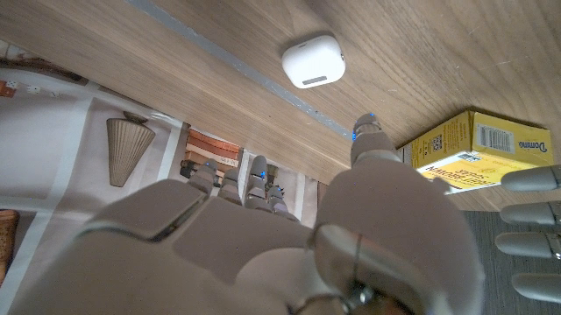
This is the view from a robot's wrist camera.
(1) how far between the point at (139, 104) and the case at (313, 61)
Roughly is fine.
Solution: Straight line: 15 in.
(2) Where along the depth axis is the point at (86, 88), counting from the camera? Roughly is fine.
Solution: 14 in, roughly.
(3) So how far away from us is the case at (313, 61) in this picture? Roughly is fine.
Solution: Depth: 7 in.
